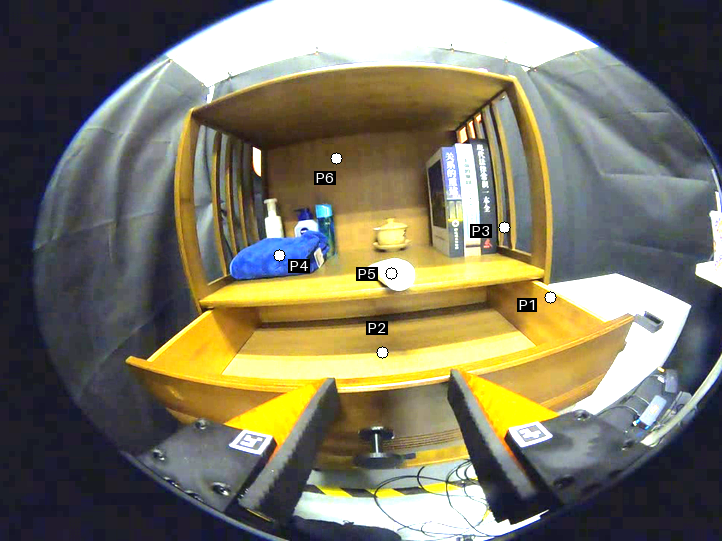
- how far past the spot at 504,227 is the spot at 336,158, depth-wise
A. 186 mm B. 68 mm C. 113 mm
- A
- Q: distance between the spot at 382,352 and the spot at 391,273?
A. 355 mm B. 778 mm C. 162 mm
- C
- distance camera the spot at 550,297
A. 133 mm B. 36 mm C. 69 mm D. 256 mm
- D
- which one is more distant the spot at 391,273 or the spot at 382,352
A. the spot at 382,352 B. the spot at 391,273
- A
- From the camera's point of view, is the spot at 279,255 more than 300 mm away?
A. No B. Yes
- B
